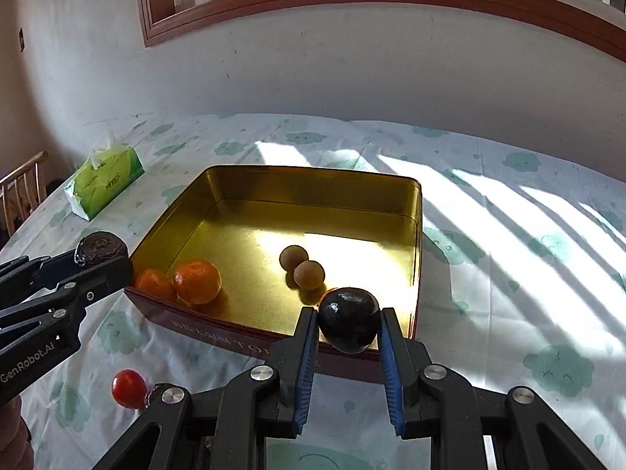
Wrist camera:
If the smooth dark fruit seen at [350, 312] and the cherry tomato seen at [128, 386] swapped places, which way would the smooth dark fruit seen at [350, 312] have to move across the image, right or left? left
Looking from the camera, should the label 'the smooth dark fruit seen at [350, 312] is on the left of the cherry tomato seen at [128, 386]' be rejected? yes
